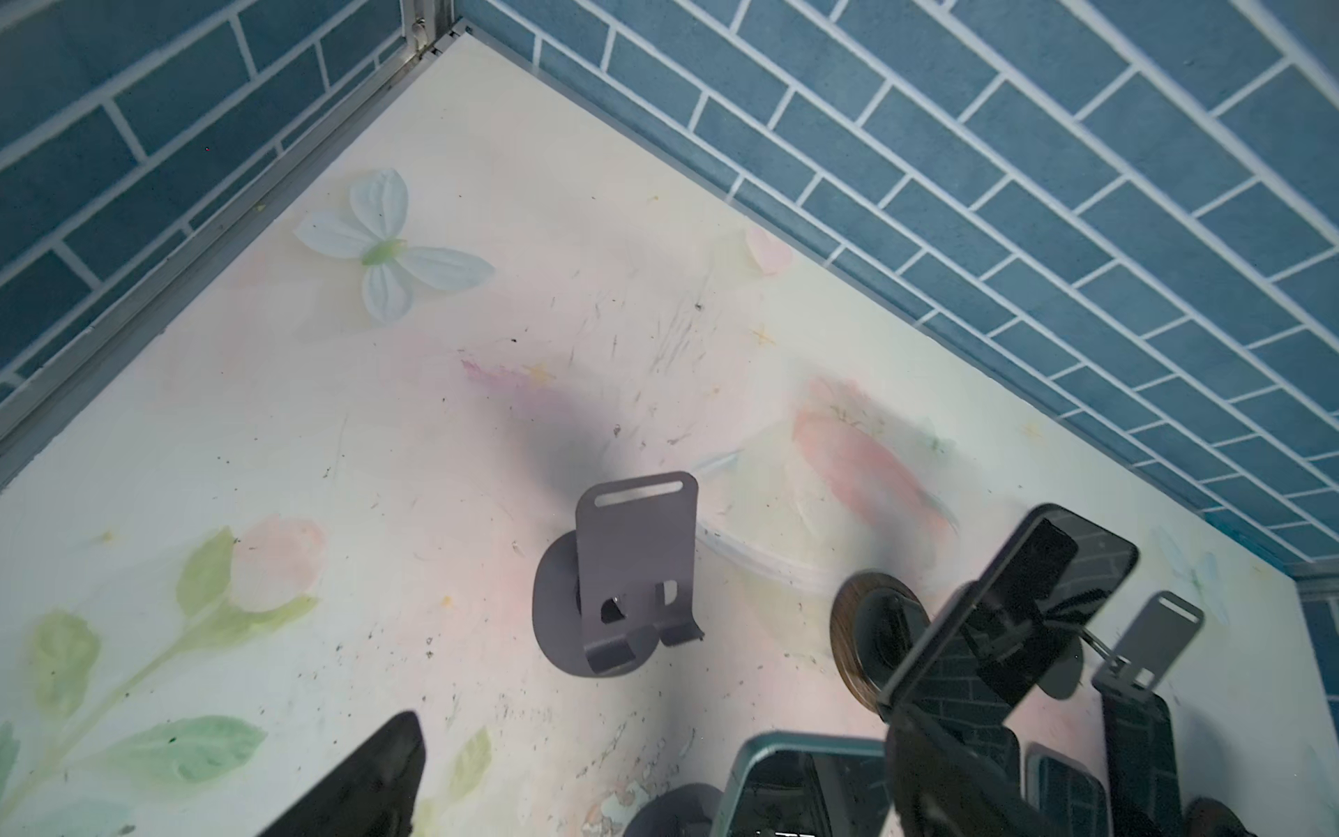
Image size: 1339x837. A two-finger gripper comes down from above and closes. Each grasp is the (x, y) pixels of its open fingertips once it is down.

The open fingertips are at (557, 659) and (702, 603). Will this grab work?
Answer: Yes

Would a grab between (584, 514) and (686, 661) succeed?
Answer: No

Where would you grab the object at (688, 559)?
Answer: [[554, 597], [704, 553]]

